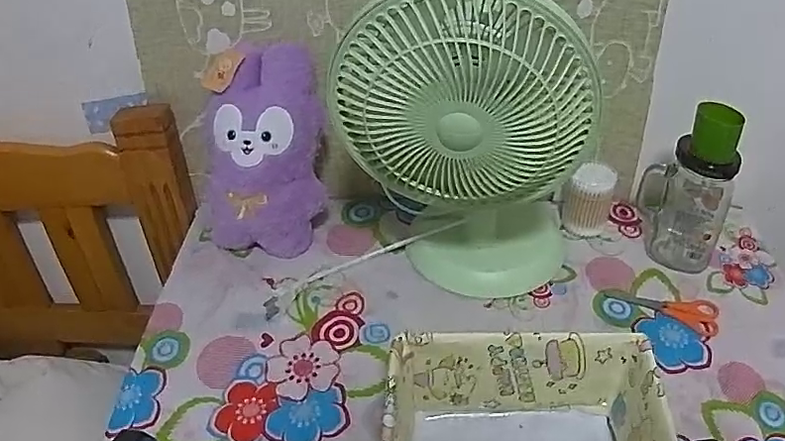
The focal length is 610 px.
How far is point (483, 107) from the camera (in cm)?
43.7
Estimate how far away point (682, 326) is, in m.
0.584
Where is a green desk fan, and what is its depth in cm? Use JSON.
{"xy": [466, 84], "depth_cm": 42.6}
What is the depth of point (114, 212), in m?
0.766
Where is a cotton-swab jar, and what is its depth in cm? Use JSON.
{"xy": [593, 187], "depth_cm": 65.7}
